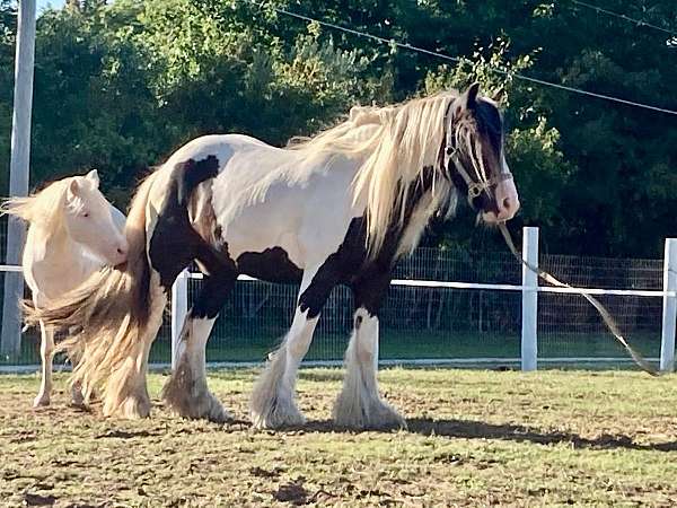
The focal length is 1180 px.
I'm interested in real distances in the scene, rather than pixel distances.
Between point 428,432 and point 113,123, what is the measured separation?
47.3 feet

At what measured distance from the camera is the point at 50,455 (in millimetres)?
6141

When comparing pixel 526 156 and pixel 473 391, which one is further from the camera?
pixel 526 156

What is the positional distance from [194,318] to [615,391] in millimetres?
4352

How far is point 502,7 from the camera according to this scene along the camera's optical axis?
2738 centimetres

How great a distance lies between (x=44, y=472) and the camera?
5.62 m

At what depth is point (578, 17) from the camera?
88.9ft

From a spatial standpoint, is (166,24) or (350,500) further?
(166,24)

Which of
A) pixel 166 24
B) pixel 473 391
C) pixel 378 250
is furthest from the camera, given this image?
pixel 166 24

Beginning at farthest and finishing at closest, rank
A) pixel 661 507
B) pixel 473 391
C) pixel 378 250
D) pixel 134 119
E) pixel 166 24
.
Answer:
pixel 166 24, pixel 134 119, pixel 473 391, pixel 378 250, pixel 661 507

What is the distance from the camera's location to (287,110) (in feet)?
70.1

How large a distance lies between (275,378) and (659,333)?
45.1ft

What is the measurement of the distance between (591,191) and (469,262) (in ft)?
28.6

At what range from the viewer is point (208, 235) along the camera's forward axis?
7.97m

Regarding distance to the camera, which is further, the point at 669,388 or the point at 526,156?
the point at 526,156

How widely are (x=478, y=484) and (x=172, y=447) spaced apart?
73.3 inches

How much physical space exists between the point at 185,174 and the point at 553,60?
66.5ft

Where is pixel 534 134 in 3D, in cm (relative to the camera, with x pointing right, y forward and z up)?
(386, 2323, 235)

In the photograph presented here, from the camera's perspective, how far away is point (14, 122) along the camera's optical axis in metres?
16.0

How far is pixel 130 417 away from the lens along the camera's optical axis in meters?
7.76

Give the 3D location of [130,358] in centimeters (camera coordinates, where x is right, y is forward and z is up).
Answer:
(-141, 800, -71)

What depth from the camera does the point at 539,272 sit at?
7723mm

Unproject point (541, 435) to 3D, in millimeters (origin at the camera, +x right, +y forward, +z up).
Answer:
(1254, 7293, -1121)
